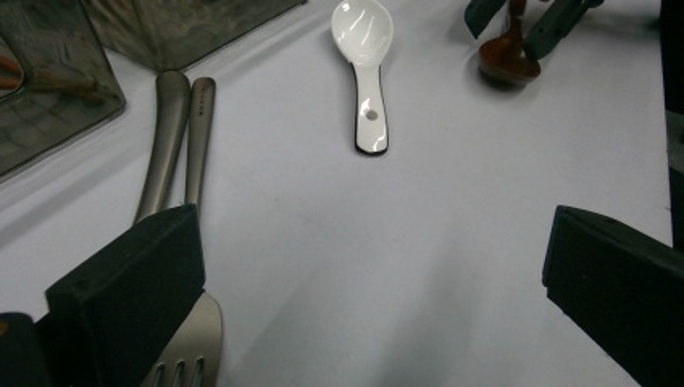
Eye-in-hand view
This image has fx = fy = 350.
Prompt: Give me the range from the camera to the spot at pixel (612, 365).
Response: 12.6 cm

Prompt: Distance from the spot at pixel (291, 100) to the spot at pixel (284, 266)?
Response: 10.5 cm

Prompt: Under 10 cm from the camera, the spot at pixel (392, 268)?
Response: Nope

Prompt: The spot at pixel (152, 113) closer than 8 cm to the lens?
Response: Nope

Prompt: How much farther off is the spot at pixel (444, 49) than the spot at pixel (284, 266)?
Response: 12.0 cm

